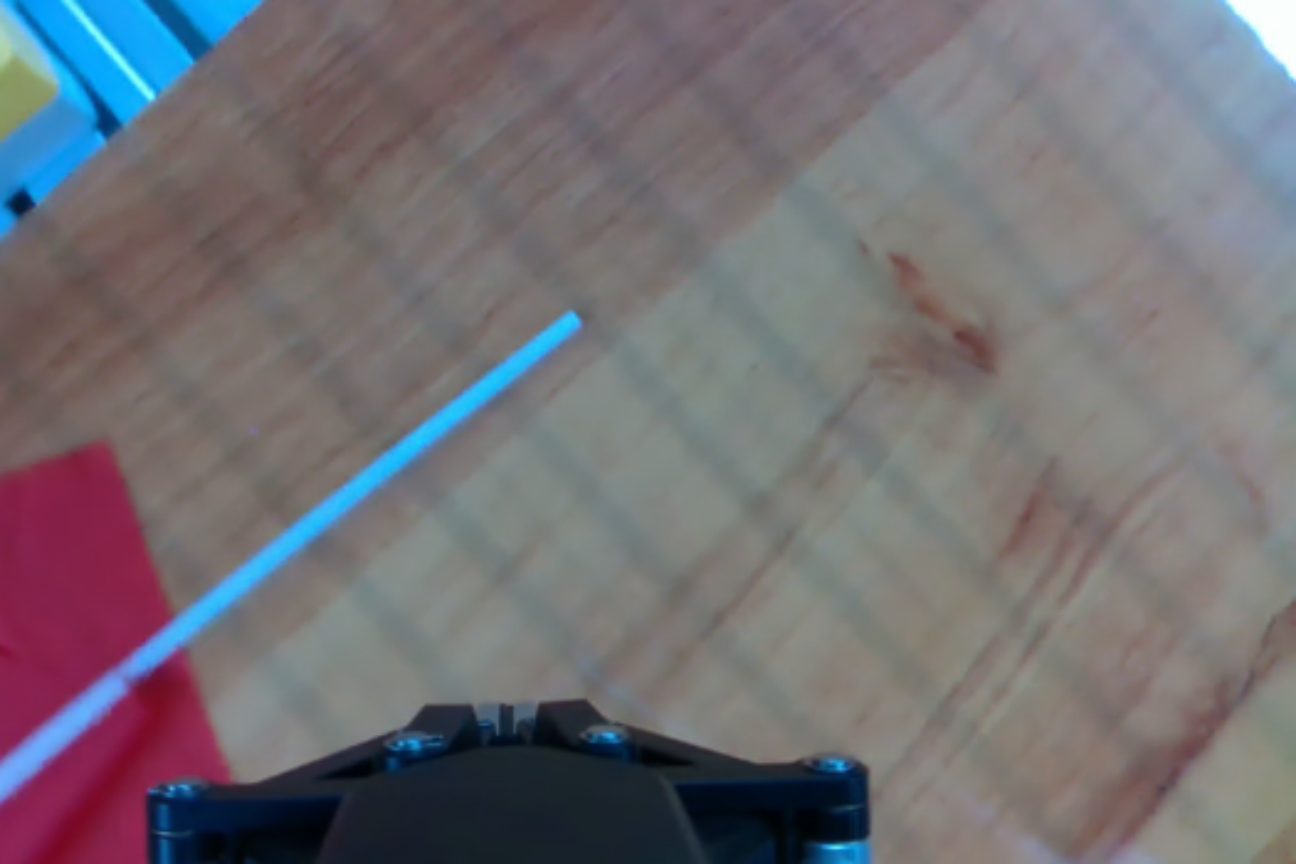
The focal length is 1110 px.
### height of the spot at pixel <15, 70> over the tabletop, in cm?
5.9

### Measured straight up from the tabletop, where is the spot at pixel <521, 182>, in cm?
0.0

